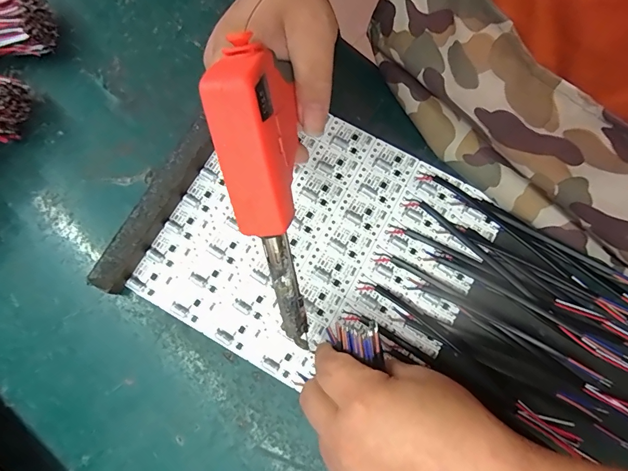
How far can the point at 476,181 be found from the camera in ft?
0.973

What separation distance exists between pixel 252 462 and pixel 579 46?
0.322m

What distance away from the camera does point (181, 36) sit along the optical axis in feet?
1.119

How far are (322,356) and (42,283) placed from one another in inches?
9.16

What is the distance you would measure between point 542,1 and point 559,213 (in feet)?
0.457

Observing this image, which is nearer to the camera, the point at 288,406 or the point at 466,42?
the point at 466,42

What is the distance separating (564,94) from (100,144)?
1.083ft

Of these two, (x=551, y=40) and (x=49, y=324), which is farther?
(x=49, y=324)

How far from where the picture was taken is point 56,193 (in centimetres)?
31.7

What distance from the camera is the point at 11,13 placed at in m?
0.306

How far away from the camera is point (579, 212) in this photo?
0.224 m

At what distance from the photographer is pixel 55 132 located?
0.328m

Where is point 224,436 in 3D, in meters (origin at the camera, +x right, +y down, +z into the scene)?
(-0.064, 0.145, 0.276)

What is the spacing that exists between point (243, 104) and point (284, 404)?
0.699 feet

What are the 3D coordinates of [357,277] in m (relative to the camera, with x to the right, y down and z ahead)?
(0.034, 0.033, 0.296)

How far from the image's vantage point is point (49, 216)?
31.3 cm

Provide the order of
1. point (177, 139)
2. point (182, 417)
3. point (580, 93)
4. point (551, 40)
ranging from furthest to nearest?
point (177, 139) > point (182, 417) > point (551, 40) > point (580, 93)

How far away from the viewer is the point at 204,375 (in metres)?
0.285

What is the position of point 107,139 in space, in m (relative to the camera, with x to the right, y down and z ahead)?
(-0.175, -0.081, 0.324)

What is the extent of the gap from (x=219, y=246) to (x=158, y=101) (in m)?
0.141

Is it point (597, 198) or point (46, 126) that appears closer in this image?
point (597, 198)

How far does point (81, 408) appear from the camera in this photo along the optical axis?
0.923ft

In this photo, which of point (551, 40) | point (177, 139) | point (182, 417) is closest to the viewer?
point (551, 40)
